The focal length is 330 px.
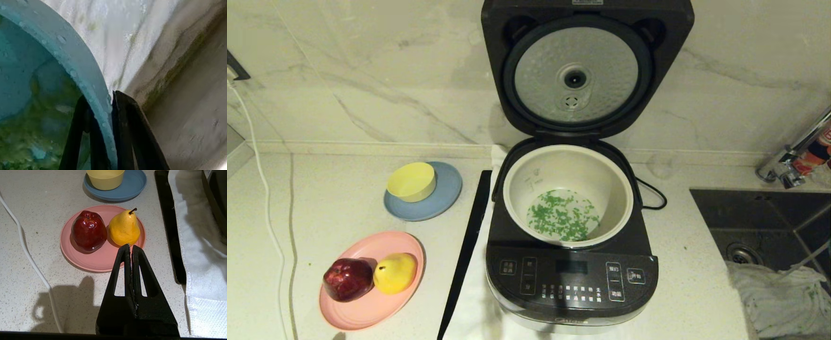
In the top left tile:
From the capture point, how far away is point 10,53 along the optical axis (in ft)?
0.503

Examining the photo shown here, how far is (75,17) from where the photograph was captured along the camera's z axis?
0.419 metres

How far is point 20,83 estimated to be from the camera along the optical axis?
0.523 feet

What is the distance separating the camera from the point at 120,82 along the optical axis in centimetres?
44.0

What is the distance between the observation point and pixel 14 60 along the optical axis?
15.5cm

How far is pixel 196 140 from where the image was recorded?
290 millimetres
